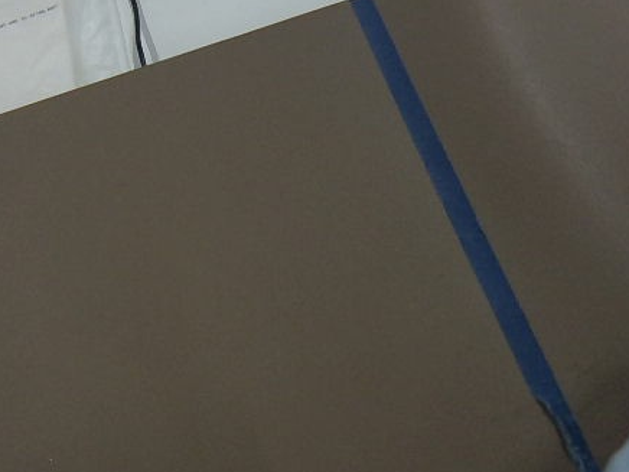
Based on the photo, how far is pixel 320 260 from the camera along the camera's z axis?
274 mm

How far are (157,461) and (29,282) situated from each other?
9.6 cm

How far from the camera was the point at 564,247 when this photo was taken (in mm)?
268

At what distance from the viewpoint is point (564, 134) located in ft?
0.941

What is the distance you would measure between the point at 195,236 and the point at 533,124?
0.492ft

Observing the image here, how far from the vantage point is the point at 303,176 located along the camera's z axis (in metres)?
0.290

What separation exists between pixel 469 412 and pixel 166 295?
0.126 metres

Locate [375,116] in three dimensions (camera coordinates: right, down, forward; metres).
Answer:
(0.027, -0.053, 0.298)

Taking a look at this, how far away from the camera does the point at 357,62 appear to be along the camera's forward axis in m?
0.311

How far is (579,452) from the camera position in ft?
0.780

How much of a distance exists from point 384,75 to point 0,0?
32.9 cm

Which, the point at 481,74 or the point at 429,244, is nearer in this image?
the point at 429,244

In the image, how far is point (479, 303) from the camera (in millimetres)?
261

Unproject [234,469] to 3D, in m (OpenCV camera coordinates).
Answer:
(-0.029, 0.086, 0.244)

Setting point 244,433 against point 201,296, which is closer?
point 244,433

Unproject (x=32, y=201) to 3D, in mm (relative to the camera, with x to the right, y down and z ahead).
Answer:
(-127, -16, 296)

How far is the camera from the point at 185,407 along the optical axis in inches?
10.00

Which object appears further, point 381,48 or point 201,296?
point 381,48

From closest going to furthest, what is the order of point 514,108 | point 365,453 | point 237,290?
1. point 365,453
2. point 237,290
3. point 514,108

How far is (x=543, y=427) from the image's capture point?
0.242 meters

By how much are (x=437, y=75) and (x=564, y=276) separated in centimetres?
10.4

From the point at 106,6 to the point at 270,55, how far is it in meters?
0.213

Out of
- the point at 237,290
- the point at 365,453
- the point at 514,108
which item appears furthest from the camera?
the point at 514,108
